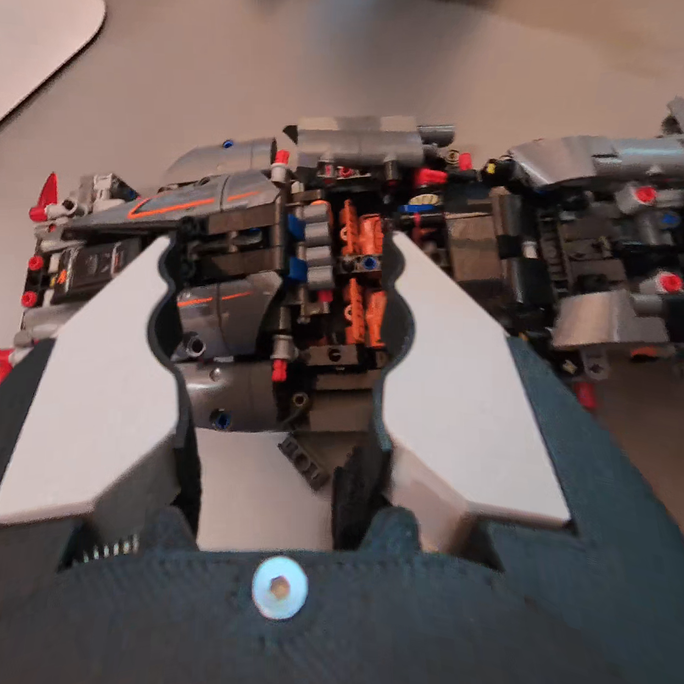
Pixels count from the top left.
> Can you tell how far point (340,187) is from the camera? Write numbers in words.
one hundred seventy millimetres
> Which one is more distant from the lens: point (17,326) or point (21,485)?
point (17,326)
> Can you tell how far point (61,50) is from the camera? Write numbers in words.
two hundred thirty-four millimetres
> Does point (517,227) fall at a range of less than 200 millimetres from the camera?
yes
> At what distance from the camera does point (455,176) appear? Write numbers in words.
one hundred sixty-six millimetres
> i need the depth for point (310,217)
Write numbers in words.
one hundred fifty-two millimetres
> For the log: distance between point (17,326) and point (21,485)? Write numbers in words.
one hundred ninety-six millimetres
